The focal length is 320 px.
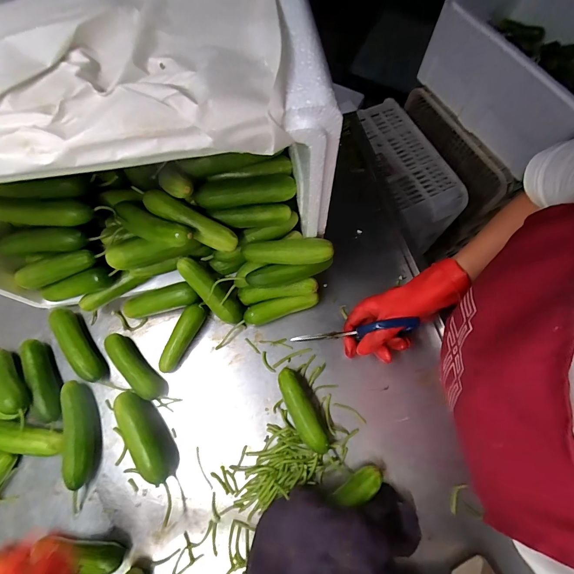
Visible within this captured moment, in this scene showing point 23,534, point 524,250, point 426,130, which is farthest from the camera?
point 426,130

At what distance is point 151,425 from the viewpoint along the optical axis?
411 millimetres

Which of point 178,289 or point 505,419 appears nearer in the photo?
point 505,419

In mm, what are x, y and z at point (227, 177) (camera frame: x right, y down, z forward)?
(-76, -140, 405)

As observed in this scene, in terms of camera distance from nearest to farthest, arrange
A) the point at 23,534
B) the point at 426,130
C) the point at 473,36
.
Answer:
1. the point at 23,534
2. the point at 473,36
3. the point at 426,130

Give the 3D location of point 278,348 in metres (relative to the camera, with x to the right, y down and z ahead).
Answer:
(-0.012, 0.090, 0.464)

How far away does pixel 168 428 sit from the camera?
433mm

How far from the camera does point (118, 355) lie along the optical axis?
0.442 metres

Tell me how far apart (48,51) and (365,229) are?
42.5cm

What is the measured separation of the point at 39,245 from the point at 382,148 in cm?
76.1

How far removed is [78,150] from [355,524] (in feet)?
1.388

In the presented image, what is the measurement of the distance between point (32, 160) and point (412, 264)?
1.540 feet

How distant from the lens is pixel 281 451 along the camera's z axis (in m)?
0.410

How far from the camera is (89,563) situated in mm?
360

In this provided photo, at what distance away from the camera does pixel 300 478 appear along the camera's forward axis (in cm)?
39.9

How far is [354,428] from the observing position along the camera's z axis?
0.425 meters

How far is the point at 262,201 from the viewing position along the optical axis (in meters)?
0.393

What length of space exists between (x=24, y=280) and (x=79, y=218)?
123mm

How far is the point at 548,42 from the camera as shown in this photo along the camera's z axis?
740 mm

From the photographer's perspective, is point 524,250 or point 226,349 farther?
point 226,349

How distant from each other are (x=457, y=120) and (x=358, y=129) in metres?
0.407

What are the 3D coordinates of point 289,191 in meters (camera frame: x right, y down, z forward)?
(0.003, -0.117, 0.386)

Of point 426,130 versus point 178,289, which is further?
point 426,130
